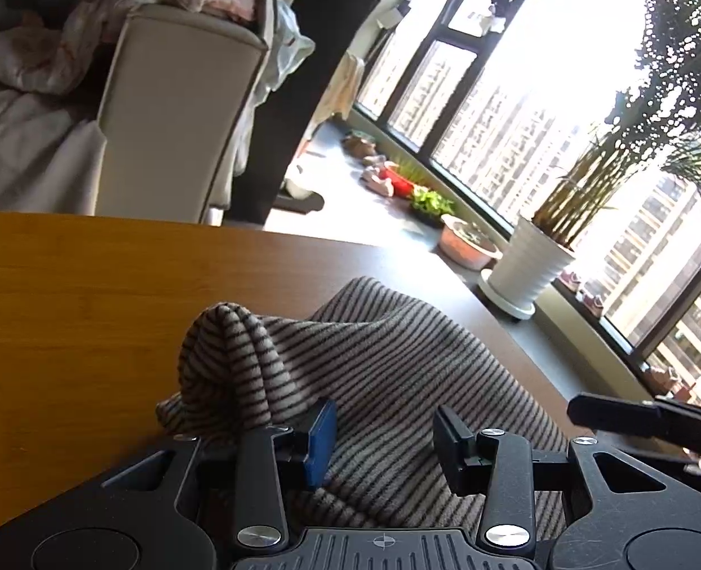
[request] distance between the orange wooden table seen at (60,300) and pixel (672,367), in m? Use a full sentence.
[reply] The estimated distance from pixel (672,367) to the orange wooden table seen at (60,300) is 2.10 metres.
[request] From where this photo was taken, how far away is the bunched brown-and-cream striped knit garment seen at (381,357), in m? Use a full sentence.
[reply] Looking through the camera, the bunched brown-and-cream striped knit garment seen at (381,357) is about 0.16 metres away.
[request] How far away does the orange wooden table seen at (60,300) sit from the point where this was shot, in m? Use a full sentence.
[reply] As far as I can tell, the orange wooden table seen at (60,300) is 0.19 metres from the camera.
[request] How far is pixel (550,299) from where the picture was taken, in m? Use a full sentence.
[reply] From where the picture was taken, pixel (550,299) is about 1.94 metres away.
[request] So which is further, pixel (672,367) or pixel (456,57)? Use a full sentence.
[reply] Of pixel (672,367) and pixel (456,57), the one sitting further away is pixel (456,57).
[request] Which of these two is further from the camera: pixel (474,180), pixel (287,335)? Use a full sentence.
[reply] Of pixel (474,180) and pixel (287,335), the one farther from the camera is pixel (474,180).
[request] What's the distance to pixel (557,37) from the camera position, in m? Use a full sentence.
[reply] Pixel (557,37) is at a depth of 2.04 metres.
